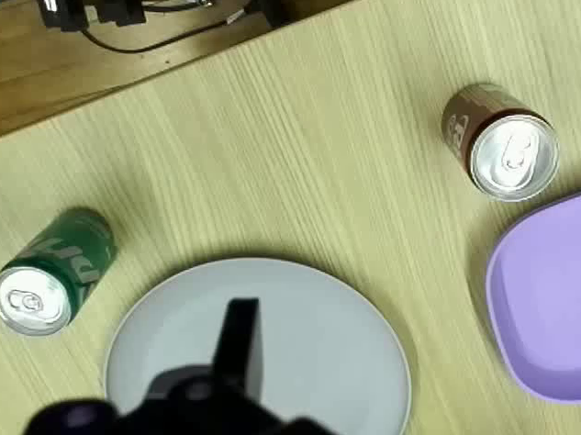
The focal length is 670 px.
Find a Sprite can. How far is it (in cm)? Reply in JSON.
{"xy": [47, 282], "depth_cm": 45.0}
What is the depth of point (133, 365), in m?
0.59
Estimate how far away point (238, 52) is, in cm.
49.0
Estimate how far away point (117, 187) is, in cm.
53.4
